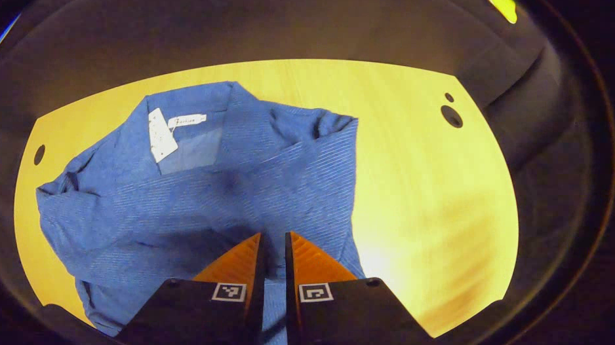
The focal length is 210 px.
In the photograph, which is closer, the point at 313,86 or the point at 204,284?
the point at 204,284

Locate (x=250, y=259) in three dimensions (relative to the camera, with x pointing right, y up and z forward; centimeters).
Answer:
(-2.8, -5.3, 10.0)

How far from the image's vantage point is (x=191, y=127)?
24.3cm

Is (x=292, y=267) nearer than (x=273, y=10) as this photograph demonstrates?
Yes

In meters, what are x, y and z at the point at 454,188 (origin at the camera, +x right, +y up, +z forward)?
(0.246, -0.033, 0.286)

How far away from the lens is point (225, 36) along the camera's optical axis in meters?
0.217

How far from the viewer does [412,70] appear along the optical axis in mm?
347

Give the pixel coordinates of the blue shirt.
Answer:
(195, 198)

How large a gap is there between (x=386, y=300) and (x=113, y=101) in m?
0.473

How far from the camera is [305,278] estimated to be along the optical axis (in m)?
0.084

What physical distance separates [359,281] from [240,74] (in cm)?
33.6

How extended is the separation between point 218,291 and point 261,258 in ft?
0.135

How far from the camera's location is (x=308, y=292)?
7.0cm

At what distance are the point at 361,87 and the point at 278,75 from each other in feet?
0.453

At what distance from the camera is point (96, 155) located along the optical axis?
188 millimetres

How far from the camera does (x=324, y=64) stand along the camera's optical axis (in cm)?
31.1

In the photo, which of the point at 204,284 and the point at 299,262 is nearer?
the point at 204,284

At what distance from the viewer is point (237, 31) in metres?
0.211
